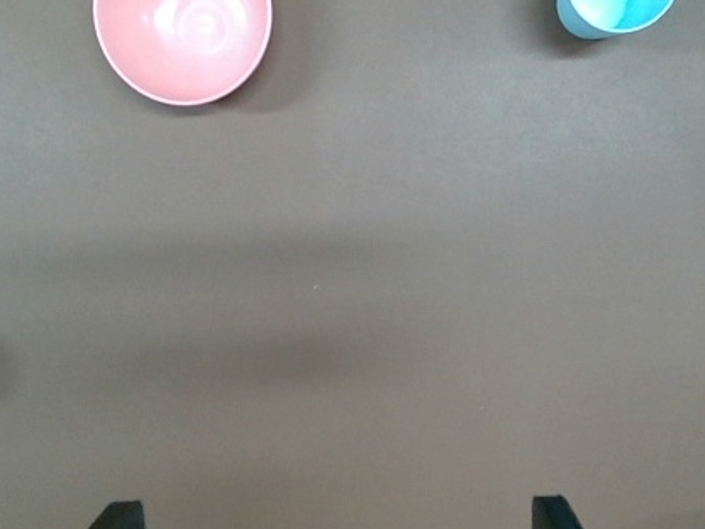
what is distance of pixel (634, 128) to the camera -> 516 millimetres
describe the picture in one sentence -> A pink bowl and a light blue cup-like container sit at the top edge of a plain grey-brown surface, with two dark gripper tips at the bottom.
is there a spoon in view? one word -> No
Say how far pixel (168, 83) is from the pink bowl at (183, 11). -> 60 millimetres
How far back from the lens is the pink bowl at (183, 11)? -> 526 millimetres
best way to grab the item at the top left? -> Pinch its rim with one finger inside and one outside, and keep it level as you lift.
